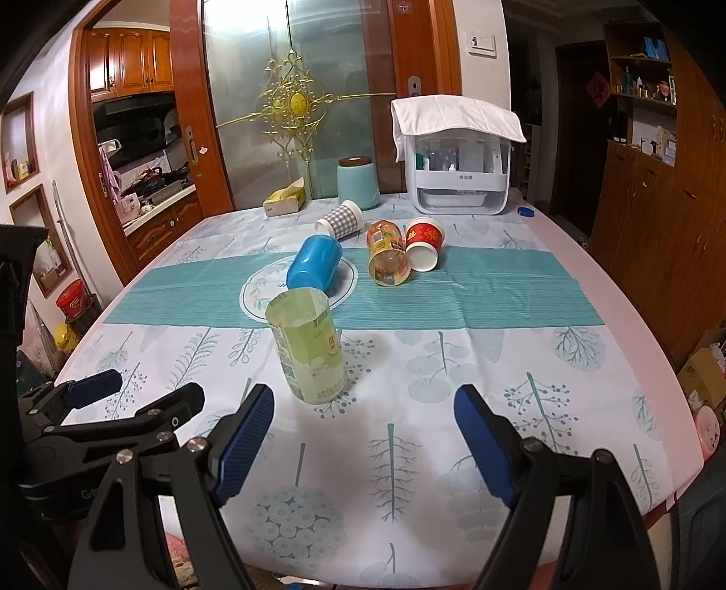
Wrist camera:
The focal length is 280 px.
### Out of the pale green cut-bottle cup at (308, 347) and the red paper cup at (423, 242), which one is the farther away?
red paper cup

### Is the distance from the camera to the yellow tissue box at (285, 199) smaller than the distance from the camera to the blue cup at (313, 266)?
nope

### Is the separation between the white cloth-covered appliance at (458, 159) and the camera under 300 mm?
nope

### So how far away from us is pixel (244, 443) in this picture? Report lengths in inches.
3.3

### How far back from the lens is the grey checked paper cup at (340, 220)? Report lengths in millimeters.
533

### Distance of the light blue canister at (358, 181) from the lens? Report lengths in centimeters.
64.6

